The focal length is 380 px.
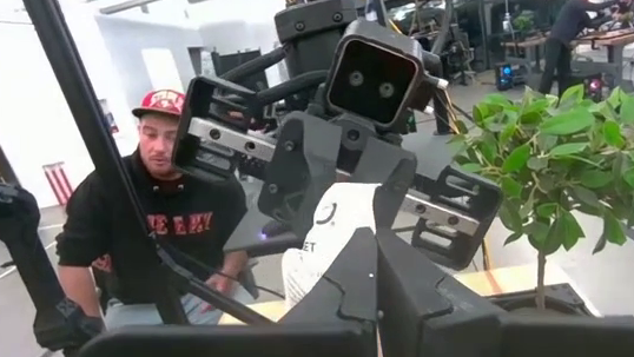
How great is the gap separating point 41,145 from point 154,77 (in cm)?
139.8

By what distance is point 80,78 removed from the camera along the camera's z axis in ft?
1.98

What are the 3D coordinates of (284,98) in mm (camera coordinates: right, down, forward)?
(-19, -48, 228)

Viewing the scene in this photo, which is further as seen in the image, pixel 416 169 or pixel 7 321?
pixel 7 321

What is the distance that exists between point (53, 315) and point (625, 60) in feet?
17.47

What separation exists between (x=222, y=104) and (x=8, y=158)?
16.959 ft

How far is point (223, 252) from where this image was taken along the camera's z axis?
3.730 ft

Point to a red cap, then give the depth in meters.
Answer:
(164, 101), 0.927 meters

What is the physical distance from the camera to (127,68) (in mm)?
4535

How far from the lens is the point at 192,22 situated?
4686 mm

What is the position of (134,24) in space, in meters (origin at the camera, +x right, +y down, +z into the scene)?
(-2.097, -1.784, 4.496)

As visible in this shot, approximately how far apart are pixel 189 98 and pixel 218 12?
16.583 ft

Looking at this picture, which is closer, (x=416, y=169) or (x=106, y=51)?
(x=416, y=169)

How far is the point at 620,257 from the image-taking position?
1973 millimetres

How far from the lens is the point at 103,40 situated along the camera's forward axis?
4.42 m

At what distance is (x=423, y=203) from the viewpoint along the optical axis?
8.42 inches

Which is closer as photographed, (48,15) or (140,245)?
(48,15)

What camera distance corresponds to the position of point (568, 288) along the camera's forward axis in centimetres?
68.7
